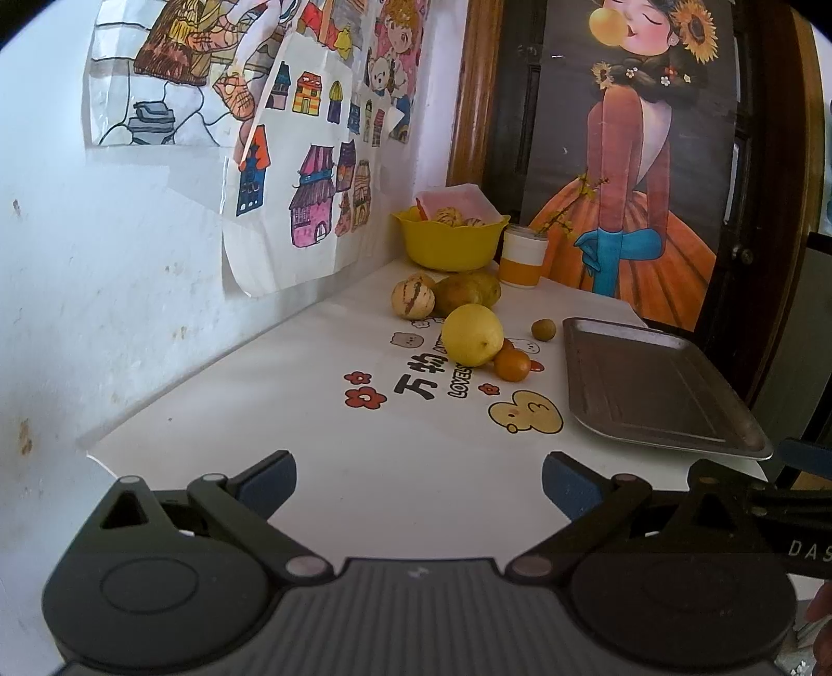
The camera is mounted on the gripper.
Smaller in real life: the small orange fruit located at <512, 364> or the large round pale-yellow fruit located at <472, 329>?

The small orange fruit.

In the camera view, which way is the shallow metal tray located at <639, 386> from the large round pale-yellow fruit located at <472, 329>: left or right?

Right.

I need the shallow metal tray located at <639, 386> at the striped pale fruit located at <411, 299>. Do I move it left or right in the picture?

Left.

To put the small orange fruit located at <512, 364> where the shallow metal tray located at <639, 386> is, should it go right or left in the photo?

Right.

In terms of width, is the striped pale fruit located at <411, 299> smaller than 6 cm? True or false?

True.

